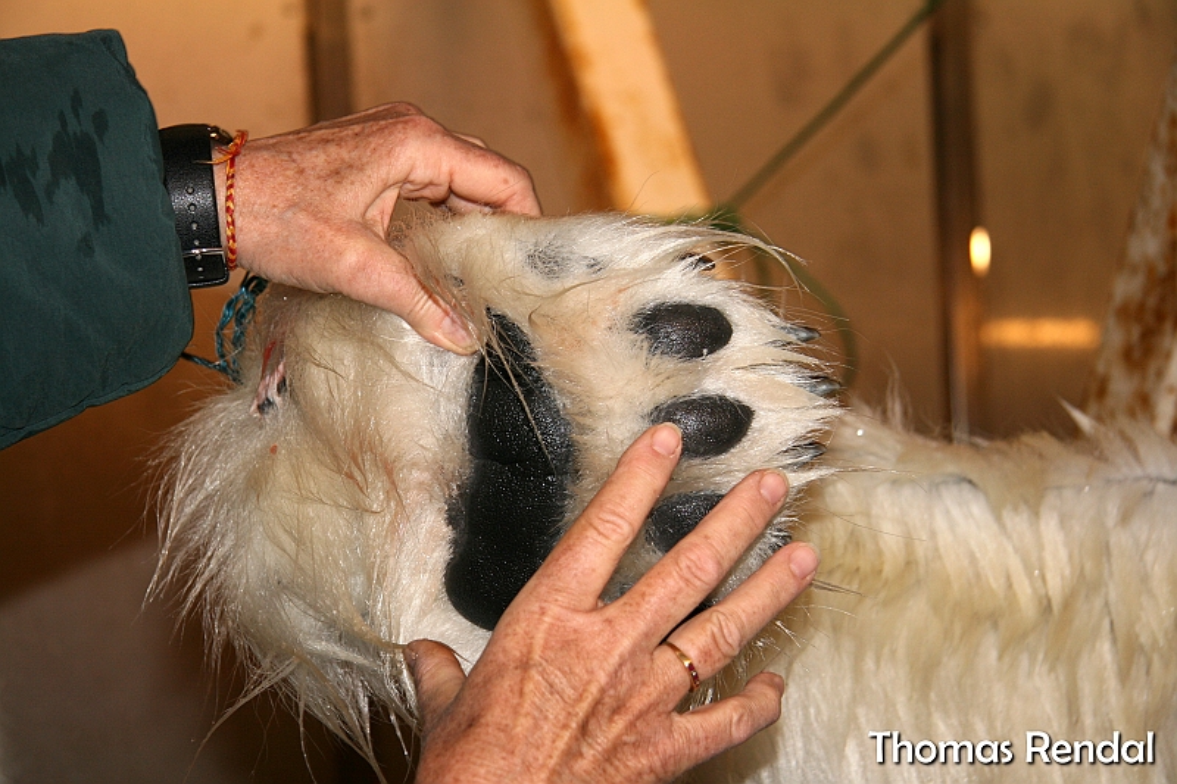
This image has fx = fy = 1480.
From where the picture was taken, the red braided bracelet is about 0.591 m away.
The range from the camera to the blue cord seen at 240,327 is 0.654 m.
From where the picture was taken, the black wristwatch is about 0.588 m away.
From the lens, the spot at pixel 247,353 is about 0.655 m away.
